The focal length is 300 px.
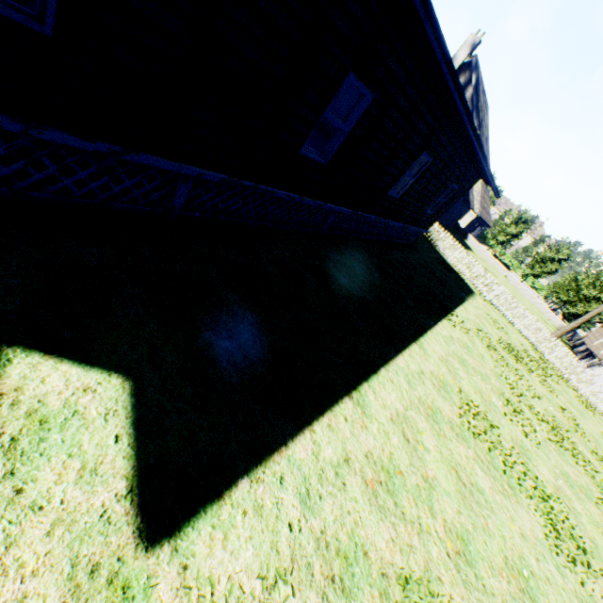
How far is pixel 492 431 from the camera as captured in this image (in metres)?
7.50

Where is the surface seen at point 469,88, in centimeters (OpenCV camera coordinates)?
(1384, -1756, 2481)

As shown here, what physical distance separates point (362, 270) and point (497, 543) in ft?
22.8

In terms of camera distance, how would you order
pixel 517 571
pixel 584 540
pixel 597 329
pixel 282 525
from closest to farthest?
pixel 282 525 < pixel 517 571 < pixel 584 540 < pixel 597 329

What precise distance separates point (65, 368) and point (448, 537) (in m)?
5.45

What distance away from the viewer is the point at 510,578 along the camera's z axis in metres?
4.62

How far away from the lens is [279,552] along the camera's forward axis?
2.97 m

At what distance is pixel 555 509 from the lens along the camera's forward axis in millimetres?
6914

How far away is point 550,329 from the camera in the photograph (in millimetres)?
33281

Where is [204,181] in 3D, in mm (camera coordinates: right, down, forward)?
(-2319, -2884, 7238)

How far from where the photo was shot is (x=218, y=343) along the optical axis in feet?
13.9

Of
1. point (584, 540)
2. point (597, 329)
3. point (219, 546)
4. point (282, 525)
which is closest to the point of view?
point (219, 546)

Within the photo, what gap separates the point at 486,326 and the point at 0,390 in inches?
680

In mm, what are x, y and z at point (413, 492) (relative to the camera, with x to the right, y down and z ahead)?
(1700, 2905, 4590)

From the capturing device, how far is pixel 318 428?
14.2 feet

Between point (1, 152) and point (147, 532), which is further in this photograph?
point (1, 152)

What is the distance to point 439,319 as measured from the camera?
11.1 meters

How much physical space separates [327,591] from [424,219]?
49.2 feet

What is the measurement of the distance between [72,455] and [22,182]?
3390 millimetres

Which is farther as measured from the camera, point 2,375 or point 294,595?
point 294,595

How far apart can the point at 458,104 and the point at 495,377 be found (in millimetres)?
8902

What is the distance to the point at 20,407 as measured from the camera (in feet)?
8.30

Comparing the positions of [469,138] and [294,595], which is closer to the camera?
[294,595]
